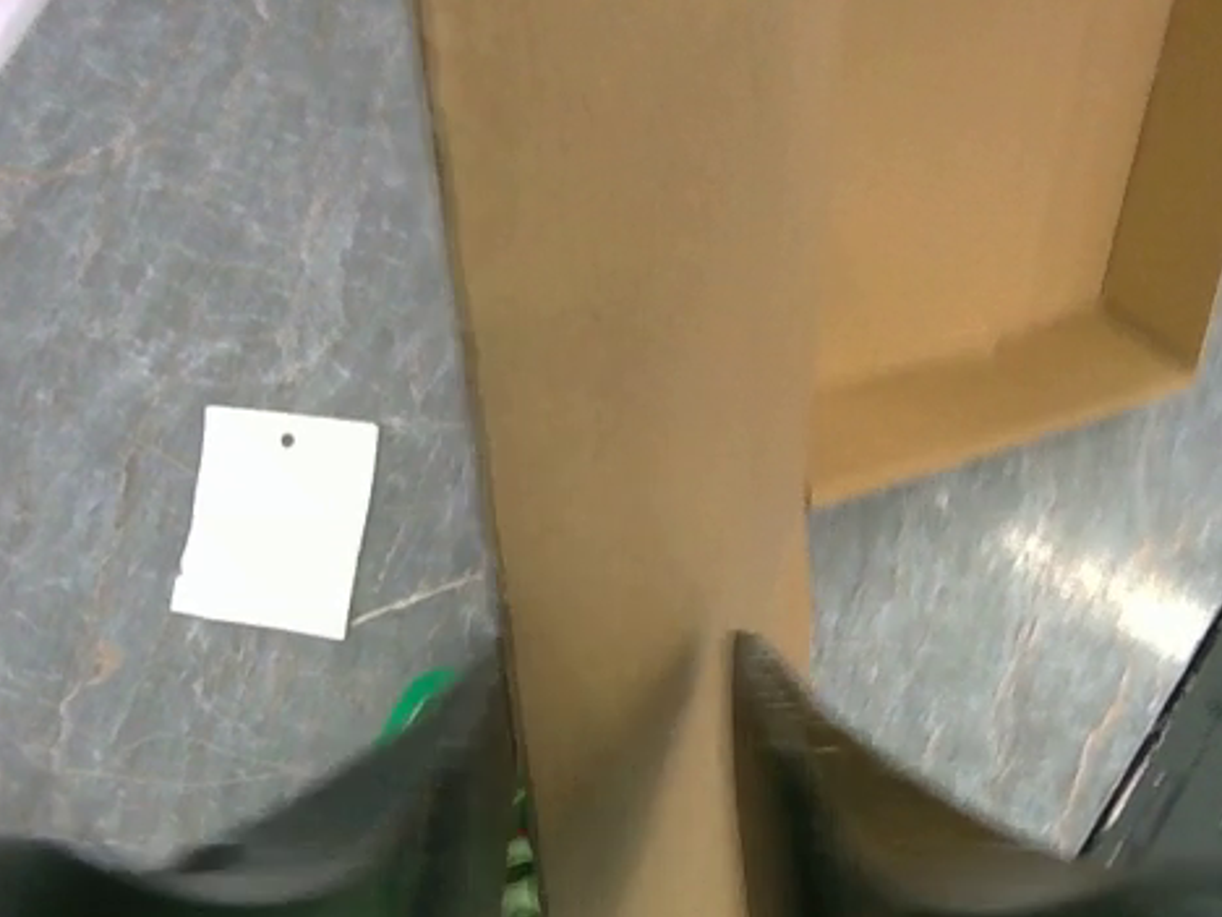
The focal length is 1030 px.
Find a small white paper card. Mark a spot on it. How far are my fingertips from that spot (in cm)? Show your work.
Where the fingertips would meet: pixel (621, 651), depth ≈ 14.9 cm
Small white paper card: pixel (283, 500), depth ≈ 51.1 cm
Forward = object depth - fingertip depth = 51.1 - 14.9 = 36.2 cm
Right of the fingertips ≈ -17.5 cm
Down from the fingertips ≈ -2.8 cm
Total distance = sqrt(forward^2 + right^2 + down^2) = sqrt(36.2^2 + (-17.5)^2 + (-2.8)^2) = 40.3 cm
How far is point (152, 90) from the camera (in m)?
0.566
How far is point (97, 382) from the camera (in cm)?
54.1
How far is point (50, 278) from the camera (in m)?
0.556
